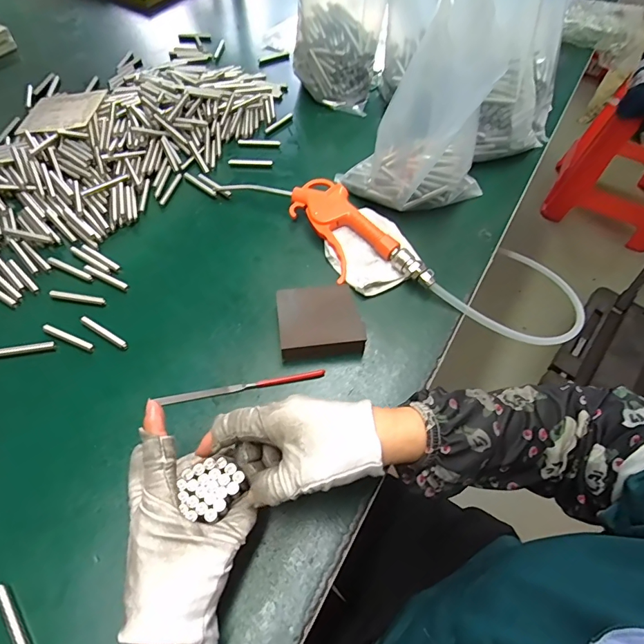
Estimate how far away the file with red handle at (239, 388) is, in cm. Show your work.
Opposite edges: (158, 402), (325, 372)
True span ≈ 15.7 cm
Span in the image = √((325 − 158)² + (402 − 372)²) = 170 px
Focal length ≈ 420 px
Distance from the camera = focal length × true span / span in the image = 420 × 15.7 / 170 = 38.8 cm
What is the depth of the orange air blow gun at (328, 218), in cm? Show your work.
Opposite edges: (221, 188), (433, 283)
True span ≈ 26.4 cm
Span in the image = √((433 − 221)² + (283 − 188)²) = 232 px
Distance from the camera = focal length × true span / span in the image = 420 × 26.4 / 232 = 47.8 cm
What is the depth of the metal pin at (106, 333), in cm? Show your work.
Opposite edges: (80, 318), (127, 348)
True span ≈ 5.5 cm
Span in the image = √((127 − 80)² + (348 − 318)²) = 56 px
Distance from the camera = focal length × true span / span in the image = 420 × 5.5 / 56 = 41.2 cm
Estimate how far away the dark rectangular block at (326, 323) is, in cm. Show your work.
Opposite edges: (277, 323), (364, 323)
True span ≈ 8.6 cm
Span in the image = 364 − 277 = 87 px
Distance from the camera = focal length × true span / span in the image = 420 × 8.6 / 87 = 41.5 cm
